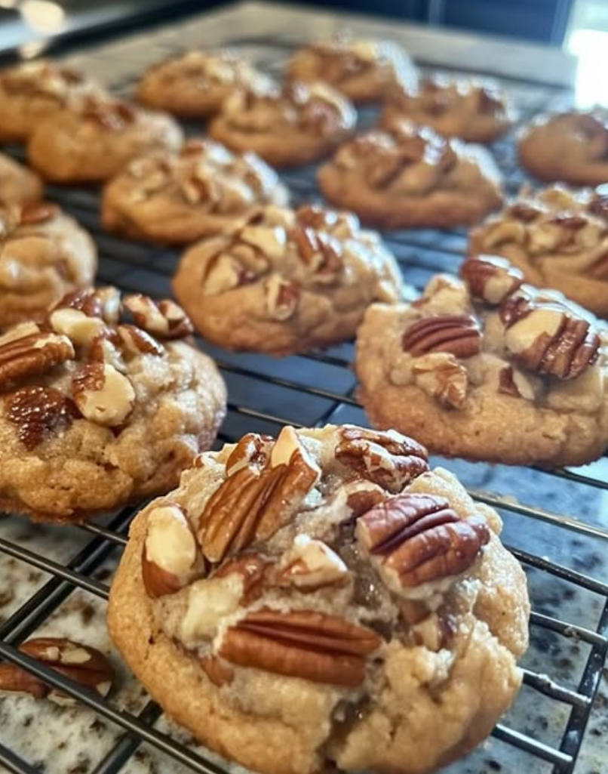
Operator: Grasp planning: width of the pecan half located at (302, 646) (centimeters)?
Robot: 1.3 centimeters
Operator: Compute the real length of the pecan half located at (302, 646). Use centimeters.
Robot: 3.0 centimeters
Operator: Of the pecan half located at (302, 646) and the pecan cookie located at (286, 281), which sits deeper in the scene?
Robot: the pecan cookie
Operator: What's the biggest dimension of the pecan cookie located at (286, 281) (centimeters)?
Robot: 6.5 centimeters
